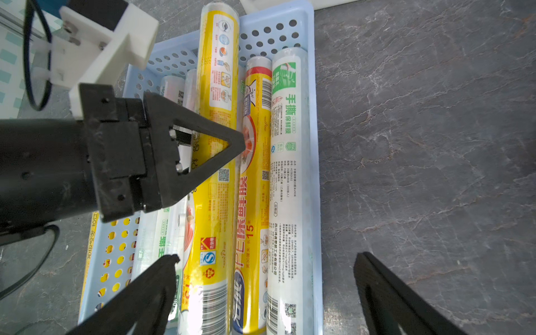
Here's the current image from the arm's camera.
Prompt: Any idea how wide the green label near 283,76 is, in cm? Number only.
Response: 2.9

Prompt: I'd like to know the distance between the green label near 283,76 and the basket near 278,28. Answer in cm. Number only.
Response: 5.1

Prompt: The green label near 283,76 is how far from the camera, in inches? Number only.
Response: 8.7

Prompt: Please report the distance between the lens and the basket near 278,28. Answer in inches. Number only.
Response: 8.6

